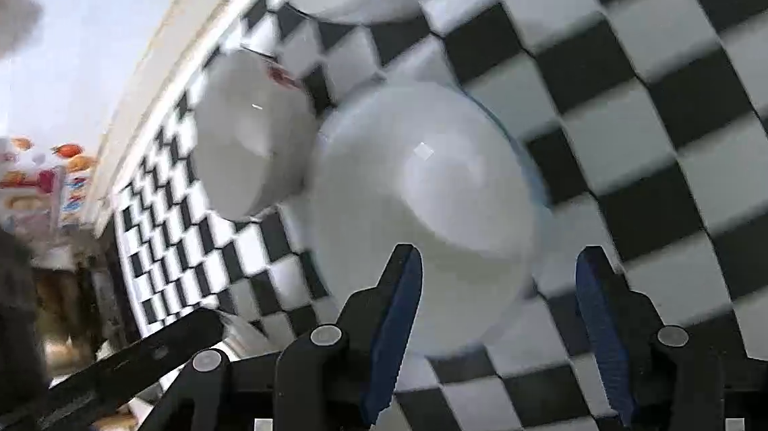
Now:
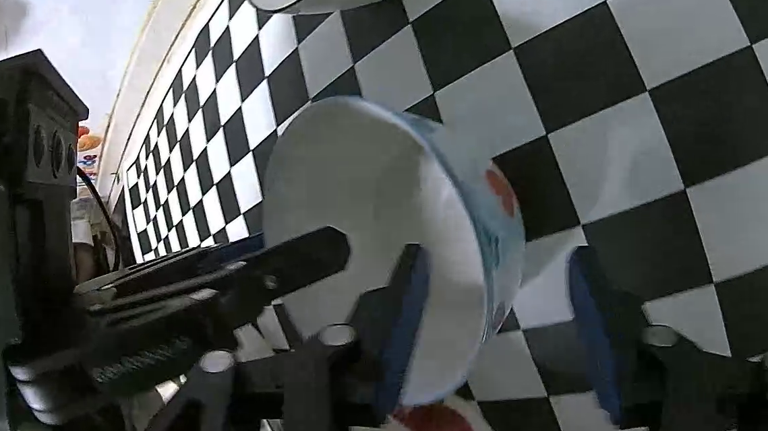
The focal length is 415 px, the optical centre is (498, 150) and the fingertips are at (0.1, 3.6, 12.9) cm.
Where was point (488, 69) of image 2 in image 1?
[504, 66]
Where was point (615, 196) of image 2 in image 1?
[618, 164]
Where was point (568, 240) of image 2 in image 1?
[579, 201]
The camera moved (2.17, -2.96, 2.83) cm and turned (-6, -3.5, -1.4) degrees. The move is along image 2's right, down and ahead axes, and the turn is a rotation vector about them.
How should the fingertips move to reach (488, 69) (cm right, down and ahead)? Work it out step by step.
Match in image 1: (504, 66)
Lens distortion: small
With the camera's turn undone = (504, 66) rotated by (6, 3.5, 1.4) degrees = (533, 20)
Disparity in y = 20 - 69 = -49 px
Pixels from centre = 20 - 150 = -130 px
Depth = (focal length * move down - pixels from centre * move ahead) / disparity = (415 * (-2.96) - (-130) * 2.83) / (-49) = (-1228.4 - (-367.9)) / (-49) = -860.5 / (-49) = 17.6 cm
Right of the camera = (x - centre x) * depth / focal length = (488 - 498) * 17.6 / 415 = -0.4 cm
Down from the camera = (y - centre y) * depth / focal length = (69 - 150) * 17.6 / 415 = -3.4 cm
Offset = (right, down, depth) - fingertips = (-0.4, -3.4, 17.6) - (0.1, 3.6, 12.9) = (-0.5, -7.0, 4.7) cm
Between the fingers? no
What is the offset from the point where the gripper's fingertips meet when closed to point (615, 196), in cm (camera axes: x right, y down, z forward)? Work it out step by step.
Match in image 1: (618, 164)
Lens distortion: small
With the camera's turn undone = (618, 164) rotated by (6, 3.5, 1.4) degrees = (646, 124)
Disparity in y = 124 - 196 = -72 px
Pixels from centre = 124 - 150 = -26 px
Depth = (focal length * move down - pixels from centre * move ahead) / disparity = (415 * (-2.96) - (-26) * 2.83) / (-72) = (-1228.4 - (-73.58)) / (-72) = -1154.82 / (-72) = 16.0 cm
Right of the camera: about 4.7 cm
Down from the camera: about 1.8 cm
Offset = (right, down, depth) - fingertips = (4.7, 1.8, 16.0) - (0.1, 3.6, 12.9) = (4.6, -1.8, 3.1) cm
Between the fingers? no
